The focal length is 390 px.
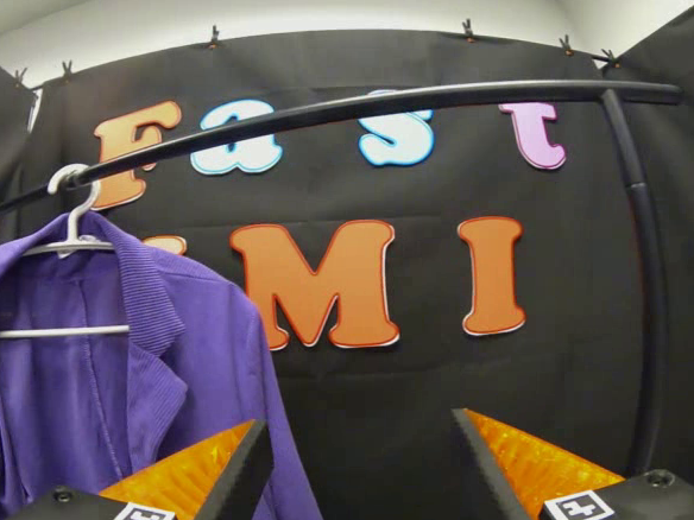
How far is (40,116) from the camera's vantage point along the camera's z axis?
0.837 m

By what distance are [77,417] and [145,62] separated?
1257 millimetres

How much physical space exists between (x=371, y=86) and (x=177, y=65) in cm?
65.2

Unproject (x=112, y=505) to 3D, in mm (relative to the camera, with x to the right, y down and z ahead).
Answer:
(-59, 71, 63)

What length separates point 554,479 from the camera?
8.1 cm

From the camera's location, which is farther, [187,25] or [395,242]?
[187,25]

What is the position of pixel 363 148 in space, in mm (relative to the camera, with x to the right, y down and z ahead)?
(42, -326, 949)

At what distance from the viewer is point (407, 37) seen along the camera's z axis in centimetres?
109.8

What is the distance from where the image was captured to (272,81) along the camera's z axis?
102.7 centimetres

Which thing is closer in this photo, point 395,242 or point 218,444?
point 218,444

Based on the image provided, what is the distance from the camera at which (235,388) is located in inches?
14.84

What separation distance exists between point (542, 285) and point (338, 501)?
0.829 m

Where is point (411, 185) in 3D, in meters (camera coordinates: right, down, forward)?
(0.161, -0.209, 0.918)

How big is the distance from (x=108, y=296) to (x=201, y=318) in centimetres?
11.0

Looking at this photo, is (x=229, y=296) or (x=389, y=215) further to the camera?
(x=389, y=215)

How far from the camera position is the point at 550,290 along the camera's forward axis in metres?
0.875

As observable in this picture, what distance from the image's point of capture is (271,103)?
3.276 ft

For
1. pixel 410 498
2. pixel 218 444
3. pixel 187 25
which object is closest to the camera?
pixel 218 444

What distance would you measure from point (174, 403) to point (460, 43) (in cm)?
140.2

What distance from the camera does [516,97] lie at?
0.209 metres

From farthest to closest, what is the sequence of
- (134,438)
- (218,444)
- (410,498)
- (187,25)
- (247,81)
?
(187,25) > (247,81) > (410,498) > (134,438) > (218,444)

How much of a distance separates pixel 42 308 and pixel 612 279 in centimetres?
121.2

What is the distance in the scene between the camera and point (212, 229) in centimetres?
86.4
